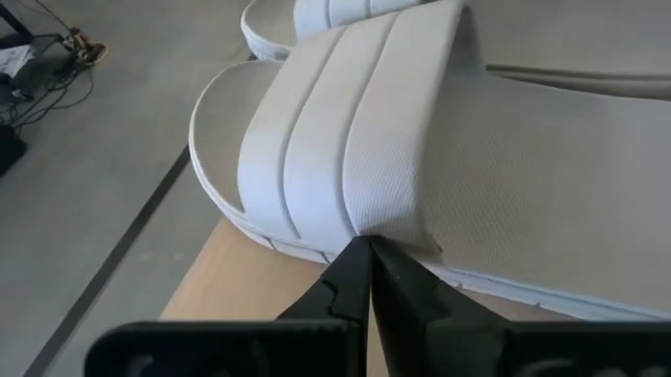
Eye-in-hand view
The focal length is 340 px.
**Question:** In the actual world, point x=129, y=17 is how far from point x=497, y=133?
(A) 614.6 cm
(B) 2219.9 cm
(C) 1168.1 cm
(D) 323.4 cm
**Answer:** D

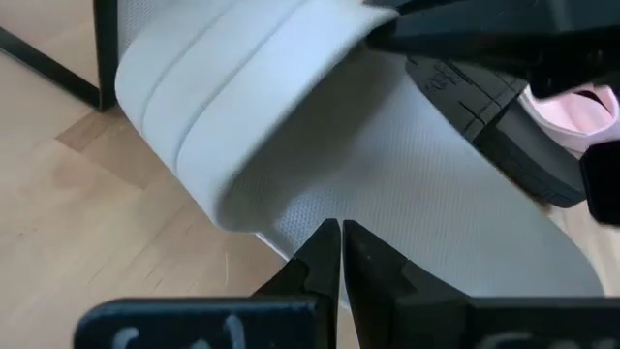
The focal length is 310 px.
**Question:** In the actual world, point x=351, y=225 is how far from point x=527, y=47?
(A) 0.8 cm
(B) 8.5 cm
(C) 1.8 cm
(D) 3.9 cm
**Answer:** B

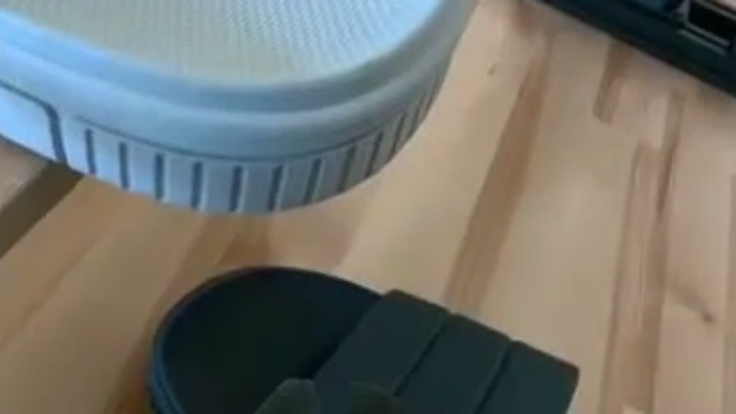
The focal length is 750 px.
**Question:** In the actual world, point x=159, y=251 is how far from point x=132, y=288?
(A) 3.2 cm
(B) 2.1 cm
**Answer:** B

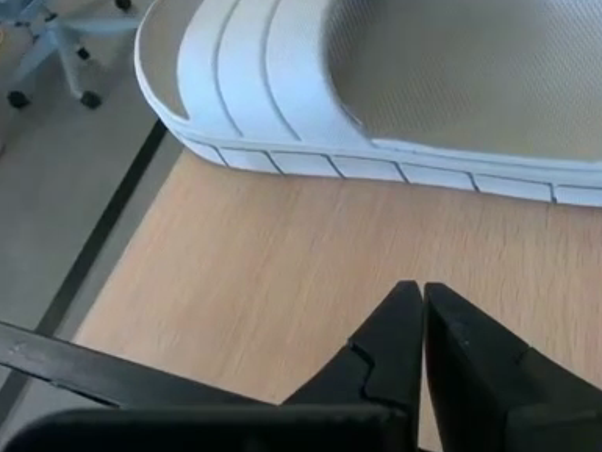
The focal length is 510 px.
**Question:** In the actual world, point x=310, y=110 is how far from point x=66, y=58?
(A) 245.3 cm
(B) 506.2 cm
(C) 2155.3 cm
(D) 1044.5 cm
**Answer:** A

